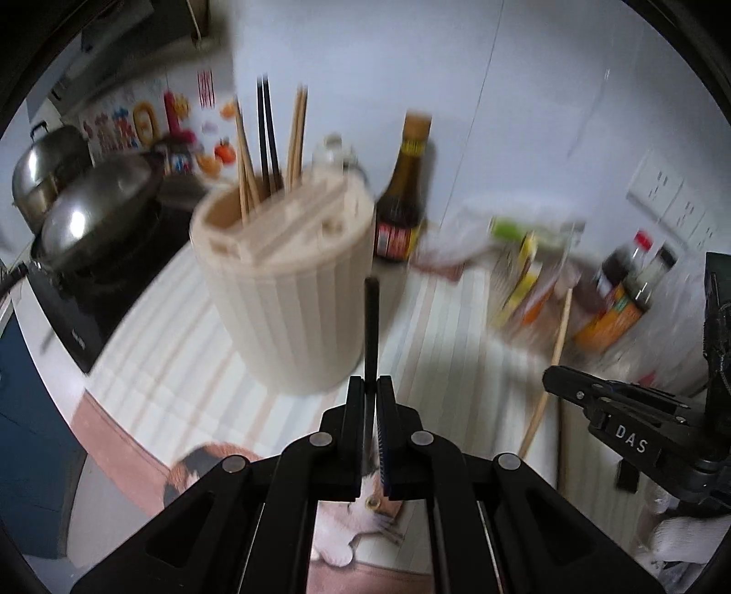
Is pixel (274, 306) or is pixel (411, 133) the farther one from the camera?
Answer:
pixel (411, 133)
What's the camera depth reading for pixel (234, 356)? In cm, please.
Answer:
33.9
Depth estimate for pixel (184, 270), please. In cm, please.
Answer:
40.9
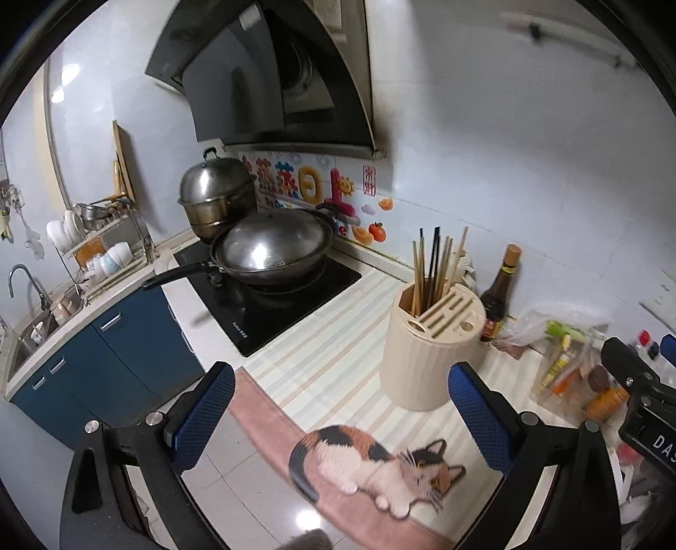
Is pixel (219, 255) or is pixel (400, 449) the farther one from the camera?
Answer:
pixel (219, 255)
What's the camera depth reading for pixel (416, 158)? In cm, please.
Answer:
52.0
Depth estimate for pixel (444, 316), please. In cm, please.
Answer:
35.5
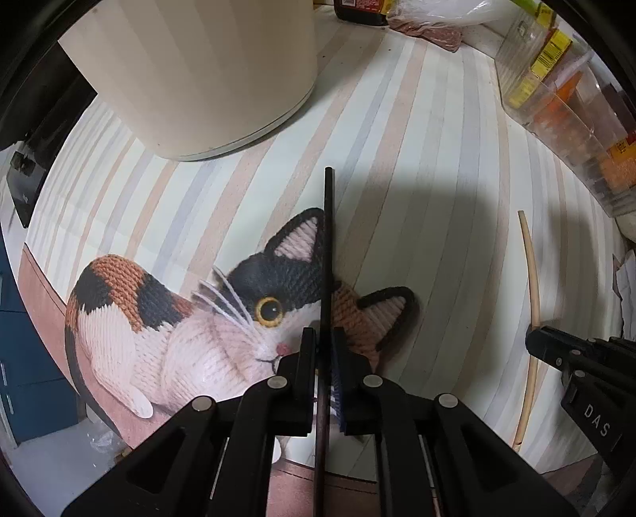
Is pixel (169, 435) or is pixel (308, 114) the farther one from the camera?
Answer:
pixel (308, 114)
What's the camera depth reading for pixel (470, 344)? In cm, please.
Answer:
12.6
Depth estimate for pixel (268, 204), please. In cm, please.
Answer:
14.0
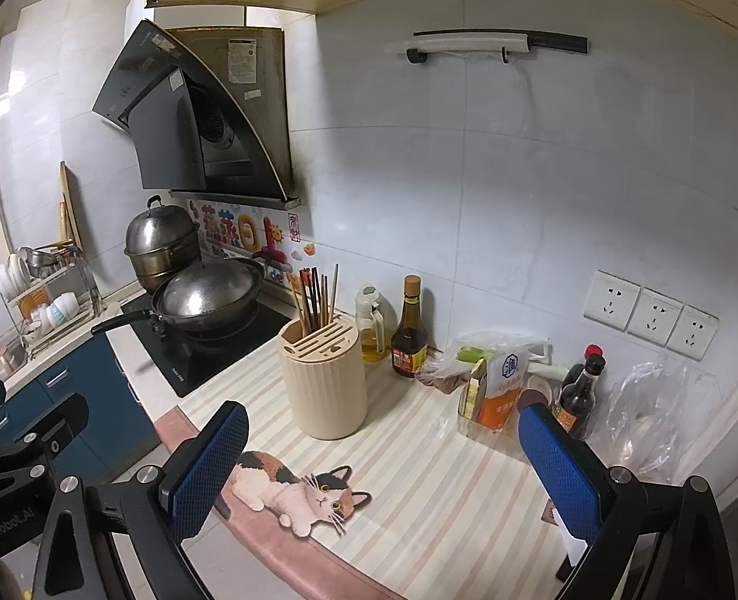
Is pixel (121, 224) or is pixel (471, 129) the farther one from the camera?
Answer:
pixel (121, 224)
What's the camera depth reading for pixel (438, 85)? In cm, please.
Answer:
47.7
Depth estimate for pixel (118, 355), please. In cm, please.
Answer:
82.4
